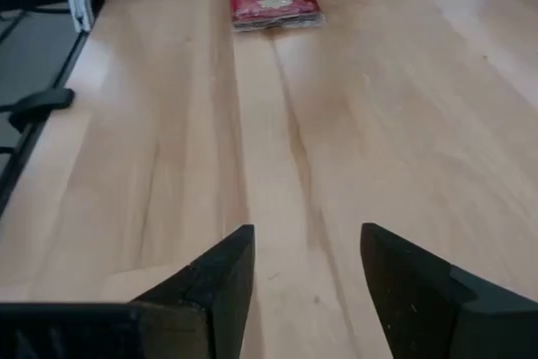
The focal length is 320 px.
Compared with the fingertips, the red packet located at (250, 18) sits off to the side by 4.1 centimeters to the left.
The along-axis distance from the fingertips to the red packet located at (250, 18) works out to 31.1 centimeters.
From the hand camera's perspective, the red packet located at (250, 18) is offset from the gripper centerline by 10.0 centimeters up.
